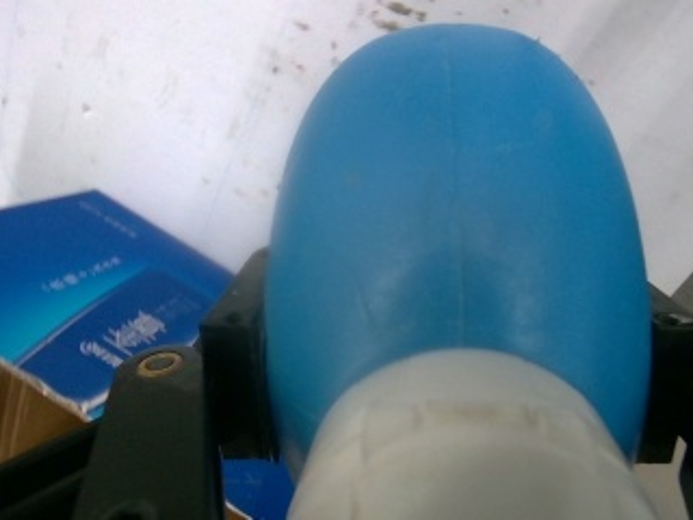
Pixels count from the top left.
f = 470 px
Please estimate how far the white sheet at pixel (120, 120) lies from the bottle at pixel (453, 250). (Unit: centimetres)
34.7
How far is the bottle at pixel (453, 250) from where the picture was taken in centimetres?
6.6
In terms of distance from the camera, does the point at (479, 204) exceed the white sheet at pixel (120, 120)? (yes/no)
no
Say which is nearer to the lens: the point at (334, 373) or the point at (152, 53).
point at (334, 373)
